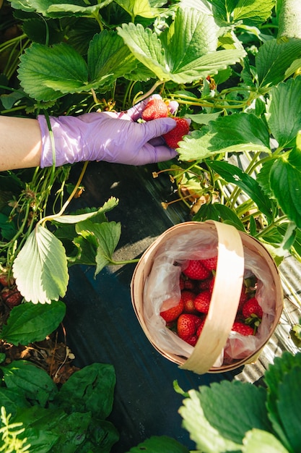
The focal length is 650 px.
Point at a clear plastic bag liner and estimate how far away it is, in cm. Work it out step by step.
Location: (171, 293)
Endpoints: (149, 273), (272, 323)
Apparent size = sqrt((272 - 149)^2 + (323 - 273)^2) = 133 px
Actual size: about 17.9 cm
Depth = focal length * actual size / apparent size = 650 * 17.9 / 133 = 87.5 cm
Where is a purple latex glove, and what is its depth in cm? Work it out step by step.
Location: (107, 138)
Endpoints: (42, 140), (175, 125)
Apparent size = sqrt((175 - 42)^2 + (140 - 125)^2) = 134 px
Actual size: about 19.2 cm
Depth = focal length * actual size / apparent size = 650 * 19.2 / 134 = 93.1 cm
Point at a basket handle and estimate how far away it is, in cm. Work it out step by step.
Location: (220, 301)
Endpoints: (201, 373), (234, 227)
Apparent size = sqrt((234 - 201)^2 + (373 - 227)^2) = 150 px
Actual size: about 16.8 cm
Depth = focal length * actual size / apparent size = 650 * 16.8 / 150 = 72.8 cm
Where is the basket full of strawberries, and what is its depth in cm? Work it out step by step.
Location: (207, 296)
Endpoints: (158, 238), (258, 355)
Apparent size = sqrt((258 - 158)^2 + (355 - 238)^2) = 154 px
Actual size: about 20.4 cm
Depth = focal length * actual size / apparent size = 650 * 20.4 / 154 = 86.1 cm
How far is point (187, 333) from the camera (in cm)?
87.7
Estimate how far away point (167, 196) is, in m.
0.983
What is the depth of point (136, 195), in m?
0.978
